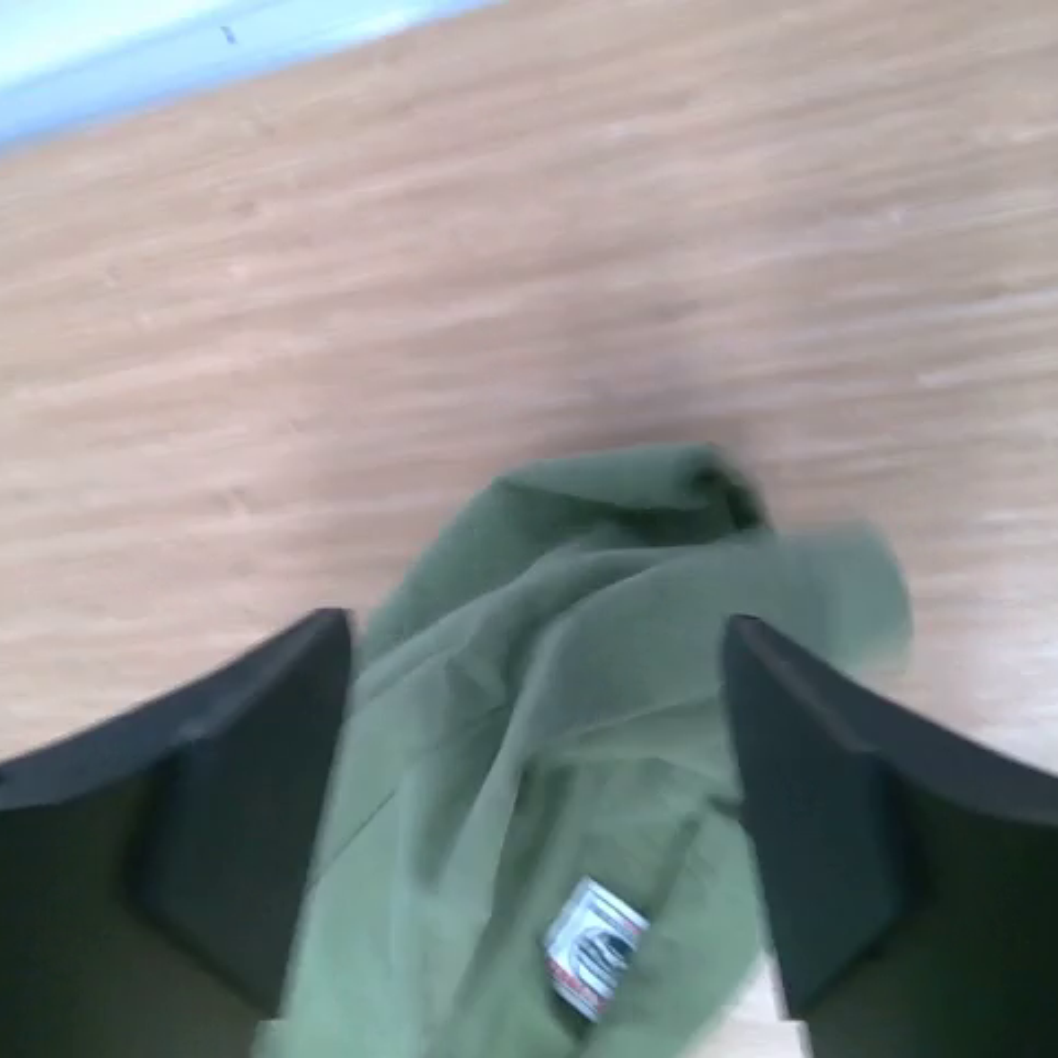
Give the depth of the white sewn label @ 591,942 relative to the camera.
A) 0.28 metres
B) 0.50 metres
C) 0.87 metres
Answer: A
